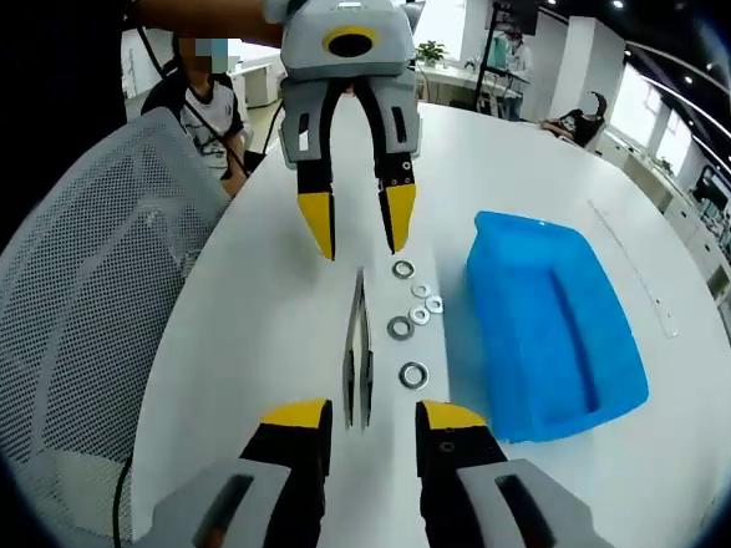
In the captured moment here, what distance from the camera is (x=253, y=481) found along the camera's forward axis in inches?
1.93

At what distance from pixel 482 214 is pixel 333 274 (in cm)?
12.9

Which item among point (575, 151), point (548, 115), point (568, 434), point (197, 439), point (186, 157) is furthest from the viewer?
point (548, 115)

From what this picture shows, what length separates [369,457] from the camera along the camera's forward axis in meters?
0.125

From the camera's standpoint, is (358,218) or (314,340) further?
(358,218)

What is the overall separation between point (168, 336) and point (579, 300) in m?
0.356

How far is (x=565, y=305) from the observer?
19.2 centimetres

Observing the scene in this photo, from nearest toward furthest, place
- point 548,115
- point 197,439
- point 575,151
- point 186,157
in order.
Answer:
1. point 197,439
2. point 186,157
3. point 575,151
4. point 548,115

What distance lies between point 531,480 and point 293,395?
0.461 feet

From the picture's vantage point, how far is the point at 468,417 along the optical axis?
0.081m

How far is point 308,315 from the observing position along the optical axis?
18.8 cm

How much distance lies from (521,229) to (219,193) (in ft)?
1.065

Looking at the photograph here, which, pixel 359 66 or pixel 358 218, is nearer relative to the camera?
pixel 359 66

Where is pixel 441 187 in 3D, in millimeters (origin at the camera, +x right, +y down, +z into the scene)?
(95, -111, 312)

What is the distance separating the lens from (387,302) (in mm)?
198

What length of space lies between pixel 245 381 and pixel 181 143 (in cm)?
26.1

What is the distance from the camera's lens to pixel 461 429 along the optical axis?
75mm

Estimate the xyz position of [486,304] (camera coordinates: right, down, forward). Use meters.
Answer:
(0.086, 0.021, 0.173)

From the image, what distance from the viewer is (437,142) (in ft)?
1.383

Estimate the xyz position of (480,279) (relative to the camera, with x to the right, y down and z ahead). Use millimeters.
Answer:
(87, 4, 188)

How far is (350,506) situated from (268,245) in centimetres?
21.8

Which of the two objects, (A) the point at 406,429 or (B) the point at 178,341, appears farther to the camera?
(B) the point at 178,341

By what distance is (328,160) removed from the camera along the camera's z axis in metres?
0.159
